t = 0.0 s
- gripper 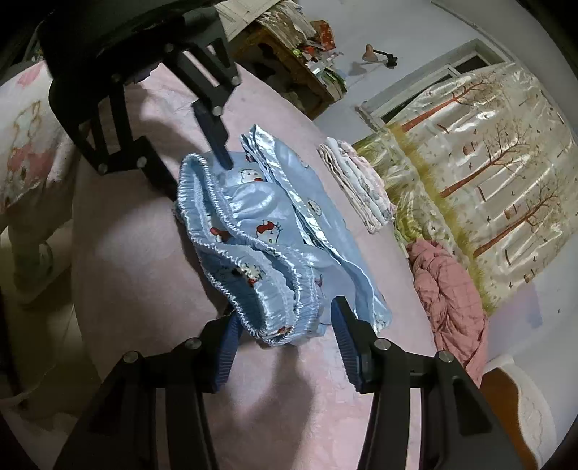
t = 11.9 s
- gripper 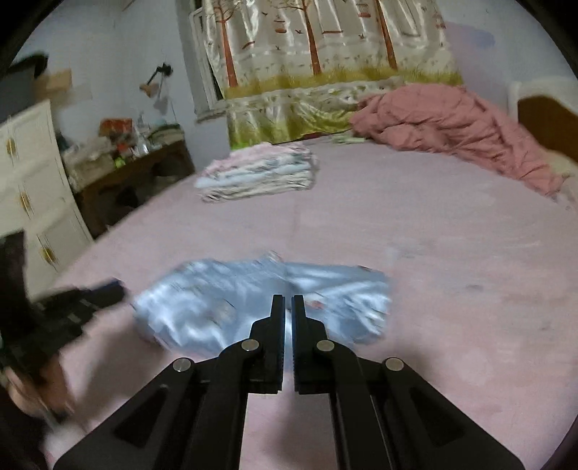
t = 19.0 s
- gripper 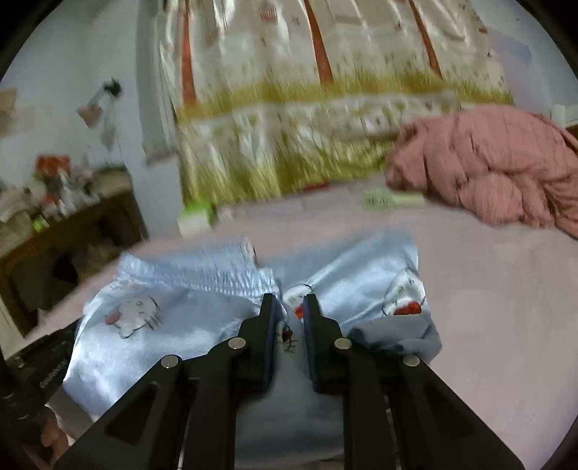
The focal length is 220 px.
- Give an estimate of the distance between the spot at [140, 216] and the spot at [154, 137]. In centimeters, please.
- Going straight from the spot at [140, 216] to the spot at [154, 137] covers 43.3 centimetres.
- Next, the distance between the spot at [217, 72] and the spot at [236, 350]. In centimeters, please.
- The distance separating the spot at [217, 72] and the spot at [236, 350] is roughly 79.6 centimetres.
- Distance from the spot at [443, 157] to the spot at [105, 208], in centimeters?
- The straight-line distance between the spot at [105, 208] and the spot at [443, 157] is 130.3 centimetres.
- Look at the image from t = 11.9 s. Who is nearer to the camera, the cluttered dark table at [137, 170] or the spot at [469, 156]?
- Between the cluttered dark table at [137, 170] and the spot at [469, 156], the lens is nearest to the spot at [469, 156].
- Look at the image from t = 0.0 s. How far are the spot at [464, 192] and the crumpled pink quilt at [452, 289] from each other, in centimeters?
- The 3D distance between the spot at [464, 192] and the crumpled pink quilt at [452, 289] comes to 65.2 centimetres.
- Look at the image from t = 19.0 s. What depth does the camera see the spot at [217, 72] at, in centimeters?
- The scene depth at the spot at [217, 72] is 54.7 centimetres.
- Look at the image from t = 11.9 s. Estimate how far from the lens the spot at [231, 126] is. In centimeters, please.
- The spot at [231, 126] lies at roughly 117.2 centimetres from the camera.
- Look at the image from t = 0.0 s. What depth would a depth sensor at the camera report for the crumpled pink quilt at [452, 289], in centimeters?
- The distance between the lens and the crumpled pink quilt at [452, 289] is 87.7 centimetres.
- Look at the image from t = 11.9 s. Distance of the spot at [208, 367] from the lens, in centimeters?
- The distance from the camera to the spot at [208, 367] is 6.7 centimetres.
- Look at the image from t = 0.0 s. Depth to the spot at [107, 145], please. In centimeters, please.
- From where the picture was taken, the spot at [107, 145] is about 11.5 centimetres away.
